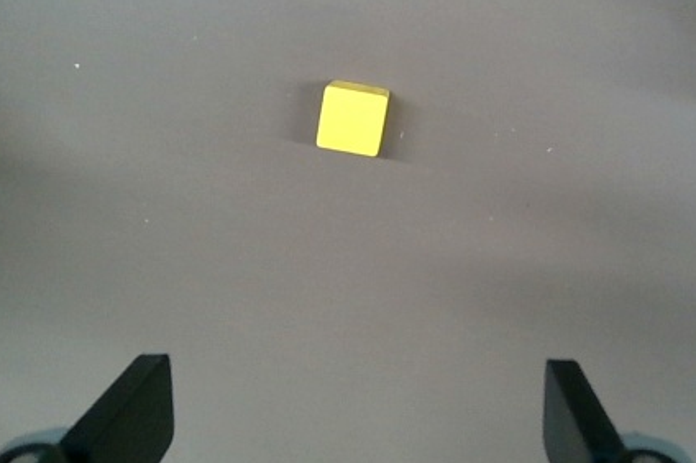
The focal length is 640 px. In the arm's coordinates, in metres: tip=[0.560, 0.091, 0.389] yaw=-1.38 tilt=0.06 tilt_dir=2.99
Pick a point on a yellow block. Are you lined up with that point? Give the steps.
Yellow block: pixel (353, 117)
Spot straight below the gripper: (398, 136)
Offset right in the image ≈ -0.033 m
Offset up in the image ≈ 0.023 m
Image right, in the arm's axes = (cos(yaw), sin(yaw)) = (cos(-1.38), sin(-1.38)) = (0.190, -0.982)
Image up, in the arm's axes = (-sin(yaw), cos(yaw)) = (0.982, 0.190)
Move = offset right × image right + offset up × image up = -0.033 × (0.190, -0.982) + 0.023 × (0.982, 0.190) = (0.016, 0.037) m
Goal = tip + move = (0.560, 0.091) + (0.016, 0.037) = (0.576, 0.128) m
Distance to move = √(0.016² + 0.037²) = 0.040 m
Lined up (within 0.02 m)? 0.040 ≥ 0.02, so no
